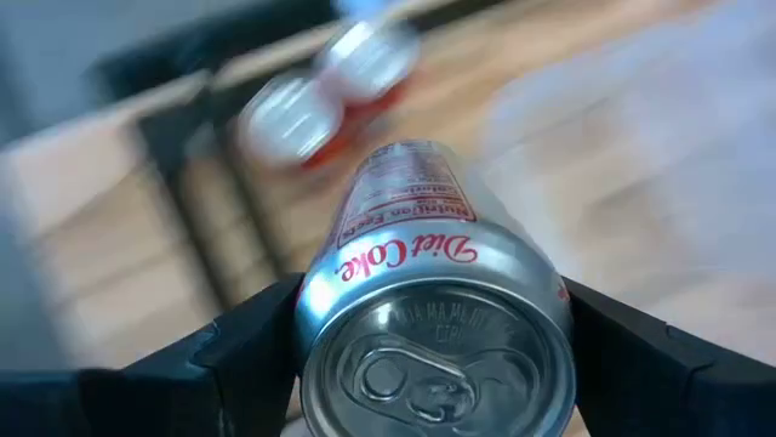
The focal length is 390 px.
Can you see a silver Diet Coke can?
Yes.
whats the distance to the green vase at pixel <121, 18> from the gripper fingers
I can't answer that: there isn't a green vase in the photo.
